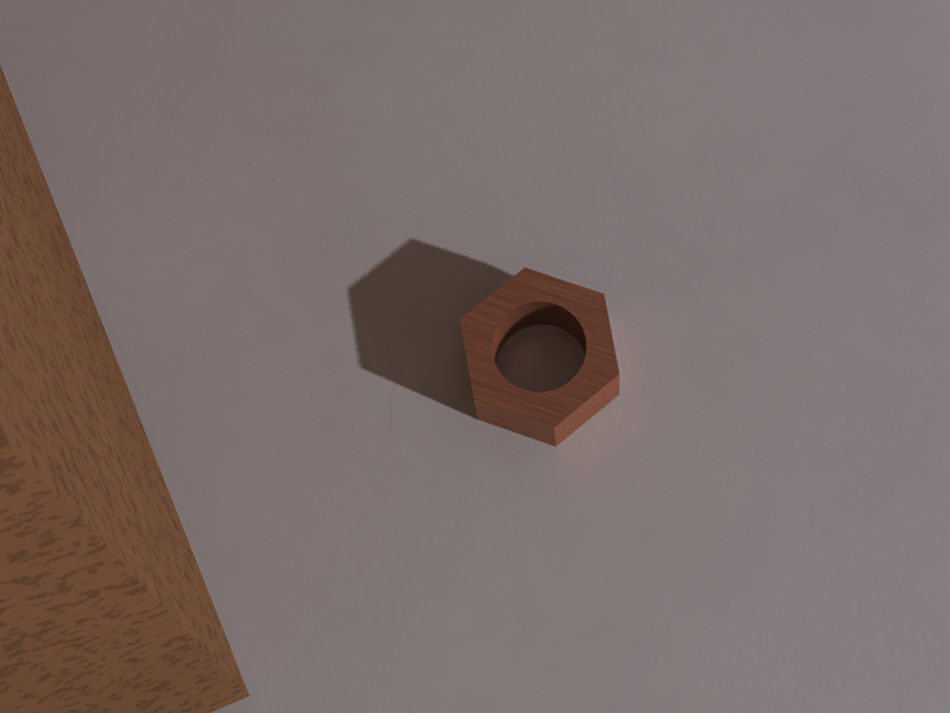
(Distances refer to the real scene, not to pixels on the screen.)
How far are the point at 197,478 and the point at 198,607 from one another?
0.06 m

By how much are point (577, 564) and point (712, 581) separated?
30 millimetres

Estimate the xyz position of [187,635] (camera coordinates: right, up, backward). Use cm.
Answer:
(-5.4, -5.2, -45.4)

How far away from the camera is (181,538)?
52.5cm

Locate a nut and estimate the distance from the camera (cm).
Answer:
(522, 311), 53.8 cm

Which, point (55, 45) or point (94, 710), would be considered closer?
point (94, 710)

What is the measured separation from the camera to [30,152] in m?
0.55

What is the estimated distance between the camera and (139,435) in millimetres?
527

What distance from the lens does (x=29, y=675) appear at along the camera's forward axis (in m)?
0.43

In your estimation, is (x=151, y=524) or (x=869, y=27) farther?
(x=869, y=27)

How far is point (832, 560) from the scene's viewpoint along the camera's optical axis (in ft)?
1.74

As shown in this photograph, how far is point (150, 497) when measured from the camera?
19.37 inches

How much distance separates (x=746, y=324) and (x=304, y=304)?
100 millimetres

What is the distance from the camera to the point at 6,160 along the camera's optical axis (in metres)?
0.49

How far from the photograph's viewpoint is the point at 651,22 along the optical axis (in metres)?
0.57

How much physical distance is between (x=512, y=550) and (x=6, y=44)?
17.1 centimetres

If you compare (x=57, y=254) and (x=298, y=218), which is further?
(x=298, y=218)

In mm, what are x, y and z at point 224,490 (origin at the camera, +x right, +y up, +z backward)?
(-56, -30, -543)
